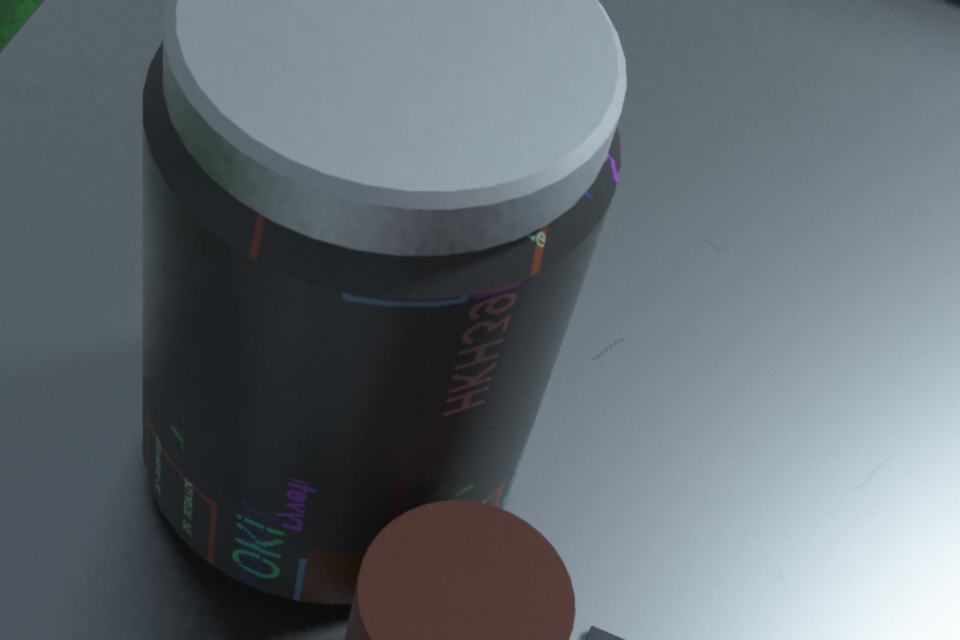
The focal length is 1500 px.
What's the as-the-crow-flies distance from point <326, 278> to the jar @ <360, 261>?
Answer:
around 0.6 centimeters
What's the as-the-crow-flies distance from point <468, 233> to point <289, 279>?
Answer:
around 3.0 centimeters
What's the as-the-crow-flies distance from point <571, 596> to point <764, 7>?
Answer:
around 27.0 centimeters
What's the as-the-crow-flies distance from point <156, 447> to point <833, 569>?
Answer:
around 16.2 centimeters
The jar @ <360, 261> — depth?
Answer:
around 24.3 centimeters
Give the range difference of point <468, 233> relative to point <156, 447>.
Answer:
around -7.6 centimeters
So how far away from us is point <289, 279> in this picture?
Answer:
around 24.4 centimeters
